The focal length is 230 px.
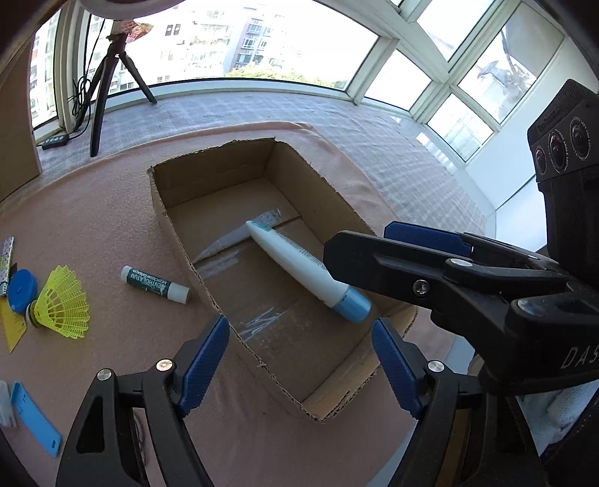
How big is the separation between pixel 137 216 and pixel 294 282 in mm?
192

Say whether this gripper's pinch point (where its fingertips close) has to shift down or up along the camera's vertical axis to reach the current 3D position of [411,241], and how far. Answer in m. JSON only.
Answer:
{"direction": "up", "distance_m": 0.044}

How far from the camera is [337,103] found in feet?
2.161

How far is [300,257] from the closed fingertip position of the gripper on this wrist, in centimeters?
8.9

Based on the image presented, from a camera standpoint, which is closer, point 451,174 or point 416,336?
point 416,336

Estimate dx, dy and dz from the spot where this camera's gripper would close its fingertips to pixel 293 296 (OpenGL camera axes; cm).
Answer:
(-0.7, -0.6, -10.2)

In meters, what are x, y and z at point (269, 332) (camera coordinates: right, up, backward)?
(-0.029, -0.070, -0.203)

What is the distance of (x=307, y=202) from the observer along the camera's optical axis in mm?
278

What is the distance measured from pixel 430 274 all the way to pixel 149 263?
0.229 metres

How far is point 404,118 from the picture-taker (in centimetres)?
101.5

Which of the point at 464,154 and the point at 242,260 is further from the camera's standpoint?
the point at 464,154

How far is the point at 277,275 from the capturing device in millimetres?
238

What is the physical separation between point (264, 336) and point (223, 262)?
8.3 cm

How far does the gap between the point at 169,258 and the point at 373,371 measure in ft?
0.696

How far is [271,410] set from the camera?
17.0cm

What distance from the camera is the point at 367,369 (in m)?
0.168

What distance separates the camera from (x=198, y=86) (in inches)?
15.12

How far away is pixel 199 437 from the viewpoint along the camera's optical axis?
133 millimetres

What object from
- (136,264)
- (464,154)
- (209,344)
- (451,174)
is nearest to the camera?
(209,344)

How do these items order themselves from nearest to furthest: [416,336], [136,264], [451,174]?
1. [136,264]
2. [416,336]
3. [451,174]

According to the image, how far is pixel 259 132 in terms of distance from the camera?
37.1 cm

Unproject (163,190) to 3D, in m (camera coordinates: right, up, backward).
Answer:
(-0.142, 0.068, -0.201)

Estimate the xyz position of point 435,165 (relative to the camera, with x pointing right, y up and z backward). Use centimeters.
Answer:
(52.7, 35.3, -74.2)

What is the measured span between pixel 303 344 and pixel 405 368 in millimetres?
148

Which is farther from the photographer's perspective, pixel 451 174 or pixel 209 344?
pixel 451 174

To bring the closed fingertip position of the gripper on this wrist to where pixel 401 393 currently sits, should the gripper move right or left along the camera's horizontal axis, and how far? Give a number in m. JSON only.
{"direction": "right", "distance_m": 0.038}

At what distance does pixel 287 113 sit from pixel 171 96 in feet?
0.898
